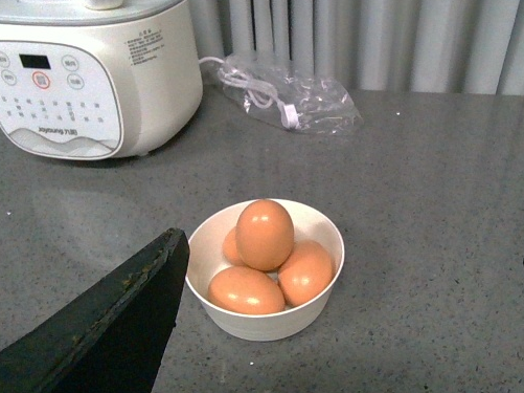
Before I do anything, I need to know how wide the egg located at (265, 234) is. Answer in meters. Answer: 0.044 meters
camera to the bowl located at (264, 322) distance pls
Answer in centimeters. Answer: It's about 27.5 centimeters away.
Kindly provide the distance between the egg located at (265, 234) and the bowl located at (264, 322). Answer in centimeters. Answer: Roughly 5.8 centimeters in a straight line.
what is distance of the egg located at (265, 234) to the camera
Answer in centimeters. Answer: Its depth is about 29.7 centimeters.
